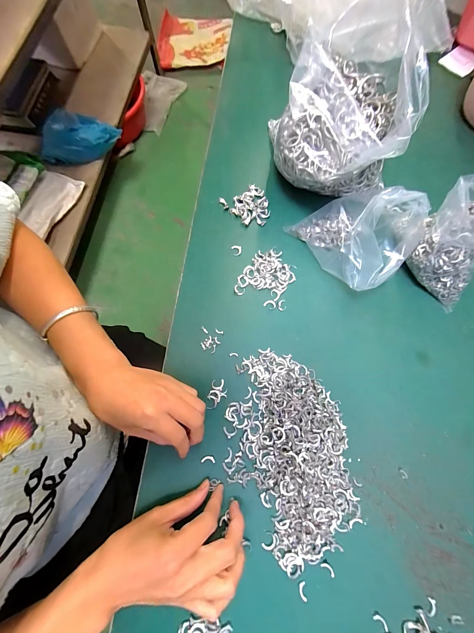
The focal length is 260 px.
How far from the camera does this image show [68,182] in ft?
3.212

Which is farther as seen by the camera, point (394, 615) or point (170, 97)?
point (170, 97)

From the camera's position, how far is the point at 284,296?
1.087ft

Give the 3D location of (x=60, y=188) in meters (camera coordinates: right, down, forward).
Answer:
(-0.628, -0.455, 0.923)

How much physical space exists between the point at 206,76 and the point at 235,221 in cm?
154.2

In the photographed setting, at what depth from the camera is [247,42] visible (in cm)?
45.8

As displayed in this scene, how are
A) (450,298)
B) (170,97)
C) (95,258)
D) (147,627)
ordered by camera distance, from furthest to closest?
(170,97), (95,258), (450,298), (147,627)

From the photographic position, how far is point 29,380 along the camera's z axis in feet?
0.575

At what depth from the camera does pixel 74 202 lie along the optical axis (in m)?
0.973

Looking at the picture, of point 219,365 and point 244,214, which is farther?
point 244,214

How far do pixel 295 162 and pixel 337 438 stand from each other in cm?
31.1

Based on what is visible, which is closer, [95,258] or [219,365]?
[219,365]

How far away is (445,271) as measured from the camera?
298 mm

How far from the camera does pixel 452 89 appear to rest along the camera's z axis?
1.417ft

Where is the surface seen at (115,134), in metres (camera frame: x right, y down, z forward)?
(-0.467, -0.699, 0.996)

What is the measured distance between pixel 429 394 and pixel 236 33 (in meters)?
0.649

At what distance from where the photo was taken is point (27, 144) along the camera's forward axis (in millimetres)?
1103

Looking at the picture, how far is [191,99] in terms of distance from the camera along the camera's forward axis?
1367mm

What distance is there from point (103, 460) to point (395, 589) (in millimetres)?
317

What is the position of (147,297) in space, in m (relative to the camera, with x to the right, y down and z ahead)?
(-0.388, -0.084, 1.128)

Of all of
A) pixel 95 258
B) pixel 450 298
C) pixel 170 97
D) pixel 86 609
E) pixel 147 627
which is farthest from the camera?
pixel 170 97

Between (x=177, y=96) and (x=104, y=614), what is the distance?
69.91 inches

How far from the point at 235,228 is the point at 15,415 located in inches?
11.92
